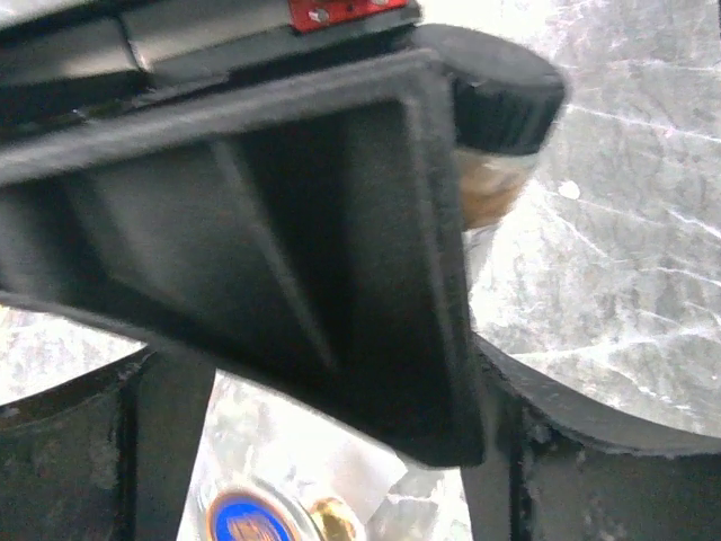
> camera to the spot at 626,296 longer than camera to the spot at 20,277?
yes
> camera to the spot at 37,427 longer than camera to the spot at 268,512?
no
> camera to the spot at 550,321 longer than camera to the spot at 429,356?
yes
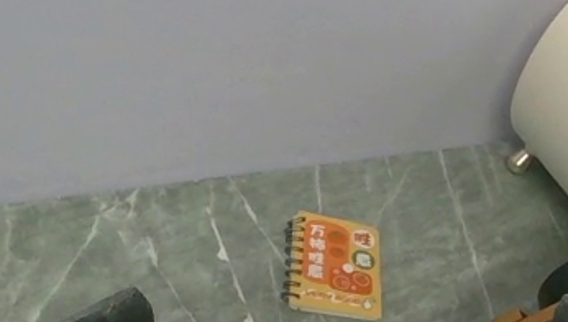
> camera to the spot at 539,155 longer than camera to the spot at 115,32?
yes
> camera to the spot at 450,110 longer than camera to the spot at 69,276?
yes
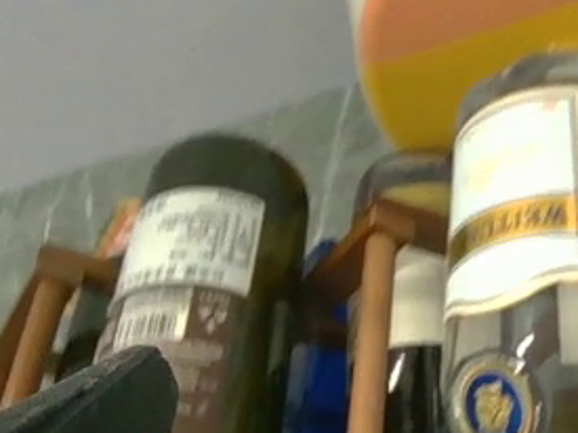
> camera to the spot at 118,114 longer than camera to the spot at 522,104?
yes
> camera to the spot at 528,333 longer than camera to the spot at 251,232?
no
